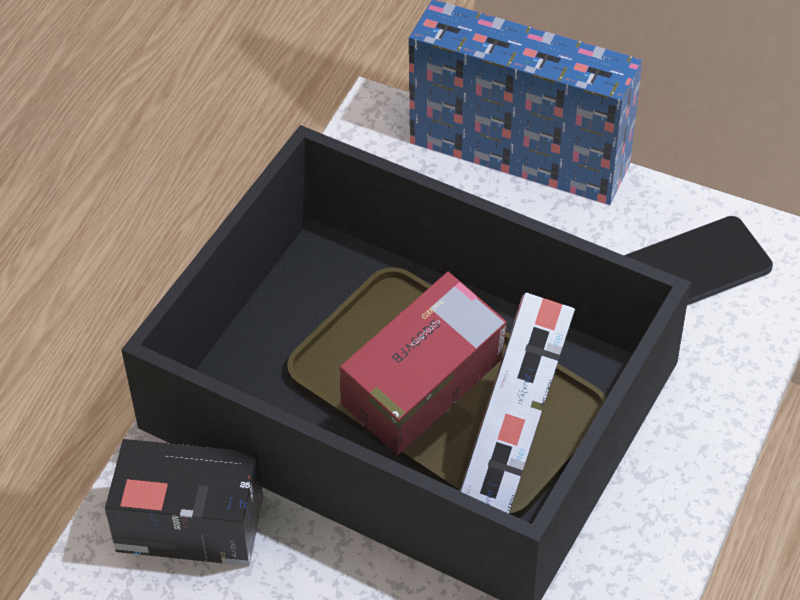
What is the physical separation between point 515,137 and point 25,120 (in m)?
1.294

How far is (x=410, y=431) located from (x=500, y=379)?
0.298 ft

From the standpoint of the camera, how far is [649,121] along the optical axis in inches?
94.01

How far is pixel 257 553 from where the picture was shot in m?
1.666

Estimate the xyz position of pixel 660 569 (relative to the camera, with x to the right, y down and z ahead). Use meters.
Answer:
(0.223, 0.231, 1.651)

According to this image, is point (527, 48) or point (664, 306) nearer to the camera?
point (664, 306)

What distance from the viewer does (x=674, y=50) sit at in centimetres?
228.1

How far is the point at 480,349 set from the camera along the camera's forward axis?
1.608 m

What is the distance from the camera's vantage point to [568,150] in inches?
73.60

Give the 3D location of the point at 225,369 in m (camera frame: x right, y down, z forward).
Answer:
(-0.162, 0.064, 1.785)

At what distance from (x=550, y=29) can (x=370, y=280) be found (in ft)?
2.082

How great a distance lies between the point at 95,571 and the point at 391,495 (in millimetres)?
271

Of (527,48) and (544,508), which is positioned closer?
(544,508)

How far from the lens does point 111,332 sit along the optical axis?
2718mm

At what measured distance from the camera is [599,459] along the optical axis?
1626 mm

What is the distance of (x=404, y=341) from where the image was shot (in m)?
1.601

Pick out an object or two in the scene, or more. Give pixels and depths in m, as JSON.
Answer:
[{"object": "box", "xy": [185, 502], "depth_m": 1.614}]

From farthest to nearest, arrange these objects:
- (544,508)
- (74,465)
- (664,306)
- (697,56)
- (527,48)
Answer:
(74,465), (697,56), (527,48), (664,306), (544,508)
